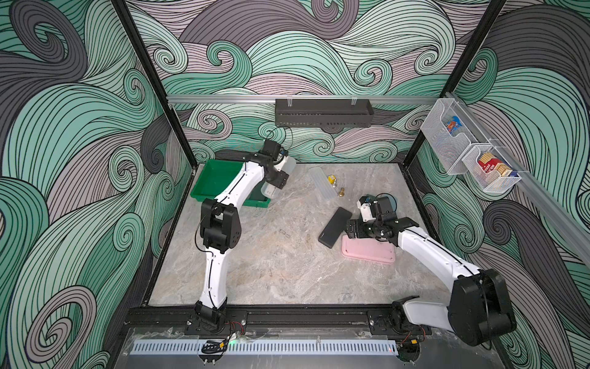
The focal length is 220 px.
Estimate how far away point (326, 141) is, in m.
1.177
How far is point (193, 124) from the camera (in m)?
1.088
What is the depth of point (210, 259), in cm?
59.9
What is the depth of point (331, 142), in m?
1.184
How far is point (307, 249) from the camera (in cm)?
92.4
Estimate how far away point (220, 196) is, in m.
0.585
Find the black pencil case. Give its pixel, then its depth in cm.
(329, 237), 92.6 cm
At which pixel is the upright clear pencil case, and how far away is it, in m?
(321, 182), 1.136 m
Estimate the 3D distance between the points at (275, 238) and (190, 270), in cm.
35.0
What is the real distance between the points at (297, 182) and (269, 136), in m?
0.277
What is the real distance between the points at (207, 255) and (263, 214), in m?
0.440
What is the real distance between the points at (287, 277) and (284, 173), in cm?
39.6
